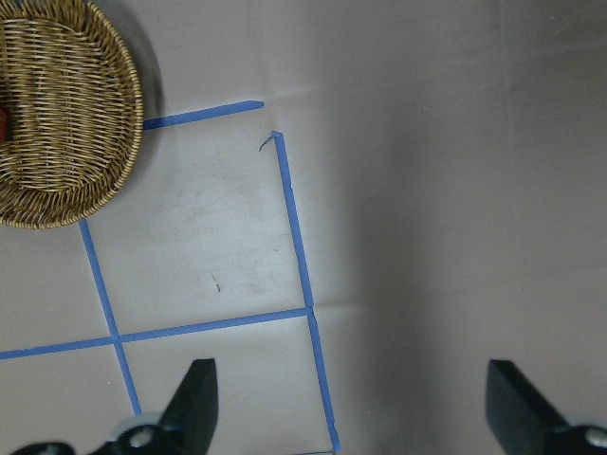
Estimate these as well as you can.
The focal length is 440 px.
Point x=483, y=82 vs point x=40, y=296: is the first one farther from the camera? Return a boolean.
False

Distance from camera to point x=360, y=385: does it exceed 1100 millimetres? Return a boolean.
False

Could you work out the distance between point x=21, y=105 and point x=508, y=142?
About 513 millimetres

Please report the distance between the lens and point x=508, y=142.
About 455 millimetres

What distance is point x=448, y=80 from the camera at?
About 445 millimetres

